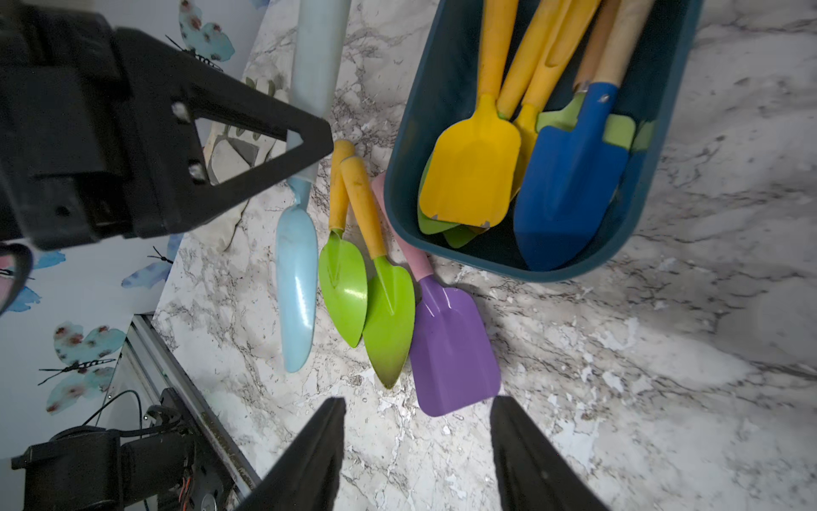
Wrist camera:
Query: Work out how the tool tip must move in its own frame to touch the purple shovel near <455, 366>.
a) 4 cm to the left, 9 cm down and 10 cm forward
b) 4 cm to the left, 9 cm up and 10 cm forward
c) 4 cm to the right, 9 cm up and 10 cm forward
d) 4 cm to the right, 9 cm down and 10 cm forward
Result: d
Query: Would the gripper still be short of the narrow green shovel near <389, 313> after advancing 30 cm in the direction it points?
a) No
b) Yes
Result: a
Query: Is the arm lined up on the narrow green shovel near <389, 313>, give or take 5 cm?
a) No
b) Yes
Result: a
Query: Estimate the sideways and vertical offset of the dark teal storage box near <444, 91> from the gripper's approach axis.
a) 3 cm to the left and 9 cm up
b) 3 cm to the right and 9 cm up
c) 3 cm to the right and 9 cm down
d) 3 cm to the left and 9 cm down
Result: b
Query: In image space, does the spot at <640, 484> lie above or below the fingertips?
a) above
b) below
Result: b
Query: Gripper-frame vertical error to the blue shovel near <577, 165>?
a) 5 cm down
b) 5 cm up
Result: b
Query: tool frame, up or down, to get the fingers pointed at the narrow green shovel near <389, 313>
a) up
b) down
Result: b
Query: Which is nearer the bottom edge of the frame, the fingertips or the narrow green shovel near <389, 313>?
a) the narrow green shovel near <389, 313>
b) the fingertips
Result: b
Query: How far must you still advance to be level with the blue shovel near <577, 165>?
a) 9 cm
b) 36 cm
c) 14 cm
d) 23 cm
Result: c
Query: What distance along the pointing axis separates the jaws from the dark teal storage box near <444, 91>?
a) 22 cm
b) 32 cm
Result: a
